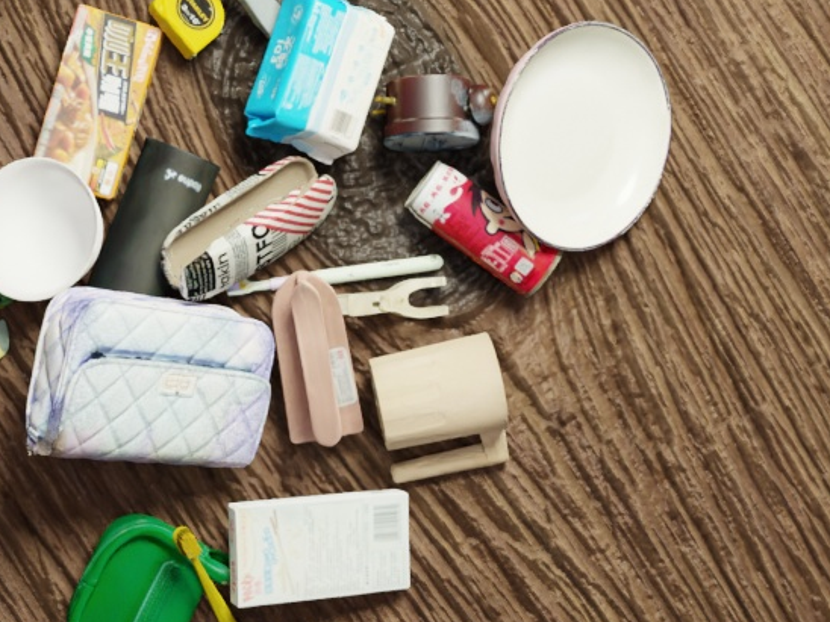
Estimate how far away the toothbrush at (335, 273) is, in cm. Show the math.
Edge pixels: (229, 289), (444, 261)
Physical span across the view ≈ 18.8 cm
Apparent span = √((444 - 229)² + (289 - 261)²) = 217 px
Focal length ≈ 1390 px
Depth = focal length × physical span / apparent span = 1390 × 18.8 / 217 = 120.4 cm
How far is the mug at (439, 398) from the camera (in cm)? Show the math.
Edge pixels: (429, 344), (458, 473)
Physical span across the view ≈ 11.2 cm
Apparent span = √((458 - 429)² + (473 - 344)²) = 132 px
Depth = focal length × physical span / apparent span = 1390 × 11.2 / 132 = 117.9 cm
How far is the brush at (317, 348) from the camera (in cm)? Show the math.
Edge pixels: (302, 271), (329, 447)
Physical span across the view ≈ 15.0 cm
Apparent span = √((329 - 302)² + (447 - 271)²) = 178 px
Depth = focal length × physical span / apparent span = 1390 × 15.0 / 178 = 117.1 cm
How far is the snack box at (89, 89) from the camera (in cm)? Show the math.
Edge pixels: (145, 22), (96, 197)
Physical span across the view ≈ 15.5 cm
Apparent span = √((145 - 96)² + (197 - 22)²) = 182 px
Depth = focal length × physical span / apparent span = 1390 × 15.5 / 182 = 118.4 cm
